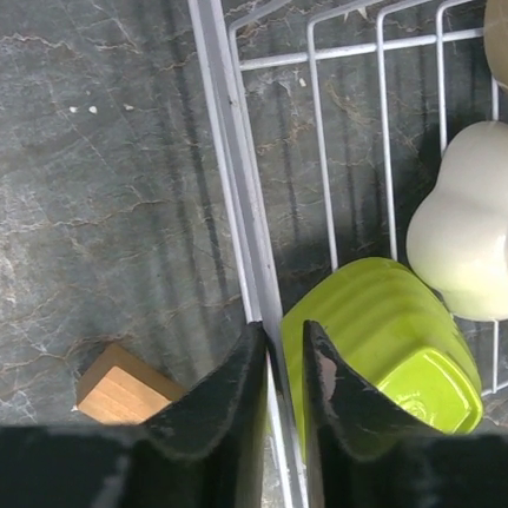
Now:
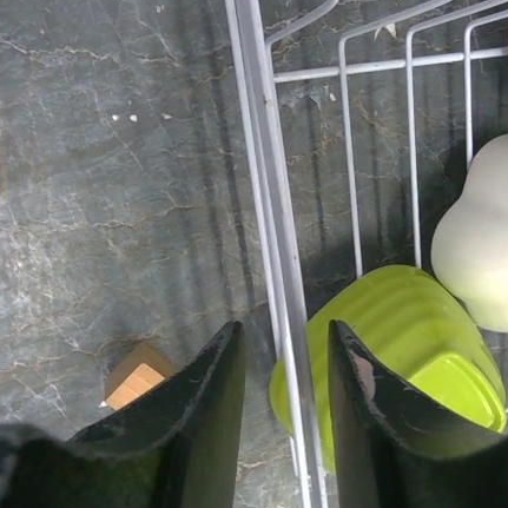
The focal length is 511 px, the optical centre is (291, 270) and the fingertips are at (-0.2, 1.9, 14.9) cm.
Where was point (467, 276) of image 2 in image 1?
[443, 267]
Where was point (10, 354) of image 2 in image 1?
out of view
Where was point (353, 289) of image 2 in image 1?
[328, 283]
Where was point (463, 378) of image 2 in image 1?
[439, 372]
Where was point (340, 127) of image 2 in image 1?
[311, 114]
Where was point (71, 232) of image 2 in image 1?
[32, 233]
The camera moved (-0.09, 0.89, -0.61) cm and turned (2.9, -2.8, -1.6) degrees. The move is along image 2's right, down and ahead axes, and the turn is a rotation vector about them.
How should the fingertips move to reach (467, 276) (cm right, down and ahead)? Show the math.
In image 1: (443, 267)
Lens distortion: small
Corrected for the turn = (443, 267) rotated by (-2.9, 2.8, 1.6) degrees = (470, 298)
Shift in y = 298 − 276 = 22 px
Pixels from centre = 298 − 270 = 28 px
Depth = (focal length × move down − pixels from centre × move ahead) ÷ shift = (511 × 0.89 − 28 × (-0.61)) ÷ 22 = (454.79 − (-17.08)) ÷ 22 = 471.87 ÷ 22 = 21.4 cm
Right of the camera = (x − centre x) × depth ÷ focal length = (467 − 291) × 21.4 ÷ 511 = 7.4 cm
Down from the camera = (y − centre y) × depth ÷ focal length = (276 − 270) × 21.4 ÷ 511 = 0.3 cm
Offset = (right, down, depth) − fingertips = (7.4, 0.3, 21.4) − (-0.2, 1.9, 14.9) = (7.6, -1.6, 6.5) cm
Between the fingers? no
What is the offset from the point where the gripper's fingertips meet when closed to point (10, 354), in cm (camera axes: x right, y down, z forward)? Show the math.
In image 1: out of view, so can't triangulate
Estimated depth ≈ 22.3 cm
Right of the camera = (x − centre x) × depth ÷ focal length = (10 − 291) × 22.3 ÷ 511 = -12.3 cm
Down from the camera = (y − centre y) × depth ÷ focal length = (354 − 270) × 22.3 ÷ 511 = 3.7 cm
Offset = (right, down, depth) − fingertips = (-12.3, 3.7, 22.3) − (-0.2, 1.9, 14.9) = (-12.1, 1.8, 7.4) cm
Between the fingers? no
